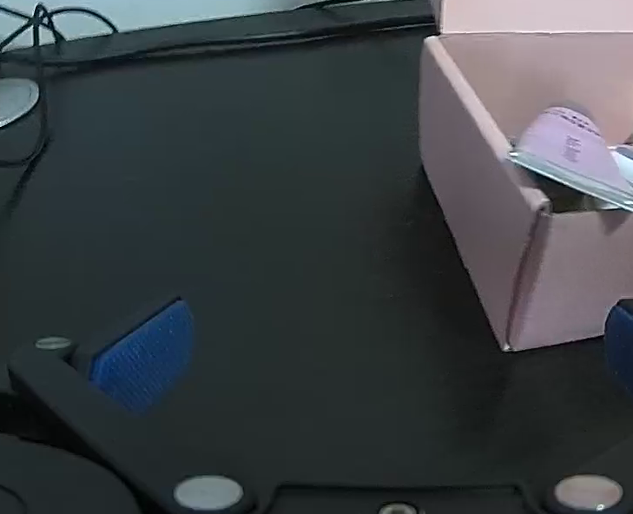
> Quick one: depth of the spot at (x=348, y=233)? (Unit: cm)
About 25 cm.
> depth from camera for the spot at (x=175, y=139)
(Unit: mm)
About 299 mm.
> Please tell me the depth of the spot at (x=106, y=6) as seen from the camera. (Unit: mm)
About 407 mm.
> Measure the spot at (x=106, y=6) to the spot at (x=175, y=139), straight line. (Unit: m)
About 0.18 m.
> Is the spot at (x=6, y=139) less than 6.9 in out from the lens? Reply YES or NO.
NO.
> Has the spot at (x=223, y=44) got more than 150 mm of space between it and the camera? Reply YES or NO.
YES.
